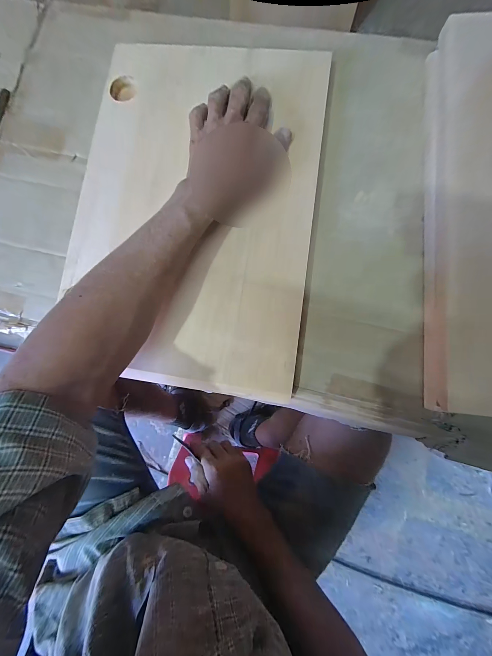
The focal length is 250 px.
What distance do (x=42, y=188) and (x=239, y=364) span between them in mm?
331

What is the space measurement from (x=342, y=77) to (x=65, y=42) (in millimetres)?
365

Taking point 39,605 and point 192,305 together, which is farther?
point 39,605

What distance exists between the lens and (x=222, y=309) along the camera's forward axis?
254mm

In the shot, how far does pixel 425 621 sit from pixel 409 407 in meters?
0.860

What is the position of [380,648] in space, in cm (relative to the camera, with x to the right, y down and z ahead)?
(35.8, 85.2, 65.8)

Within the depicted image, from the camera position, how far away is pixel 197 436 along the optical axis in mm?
731

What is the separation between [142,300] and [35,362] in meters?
0.079

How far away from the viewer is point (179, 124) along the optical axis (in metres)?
0.285

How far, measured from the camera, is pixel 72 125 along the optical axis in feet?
1.038

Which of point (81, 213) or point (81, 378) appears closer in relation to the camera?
point (81, 378)

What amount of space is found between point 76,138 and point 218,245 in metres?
0.247

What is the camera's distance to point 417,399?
0.249 metres

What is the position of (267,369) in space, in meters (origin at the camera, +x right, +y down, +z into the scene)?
(0.021, 0.041, 0.246)

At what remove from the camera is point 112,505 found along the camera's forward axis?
332mm

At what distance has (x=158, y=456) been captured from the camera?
0.736 meters

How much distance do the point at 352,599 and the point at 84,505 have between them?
2.632 ft

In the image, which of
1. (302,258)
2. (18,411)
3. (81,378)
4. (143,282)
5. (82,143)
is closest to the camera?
(18,411)

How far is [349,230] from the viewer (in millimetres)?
275

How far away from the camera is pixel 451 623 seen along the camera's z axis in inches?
25.53

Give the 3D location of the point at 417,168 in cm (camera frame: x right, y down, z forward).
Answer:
(19.0, -17.7, 27.5)

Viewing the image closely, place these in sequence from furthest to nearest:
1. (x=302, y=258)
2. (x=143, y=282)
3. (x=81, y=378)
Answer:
1. (x=302, y=258)
2. (x=143, y=282)
3. (x=81, y=378)

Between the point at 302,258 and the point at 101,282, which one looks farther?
the point at 302,258
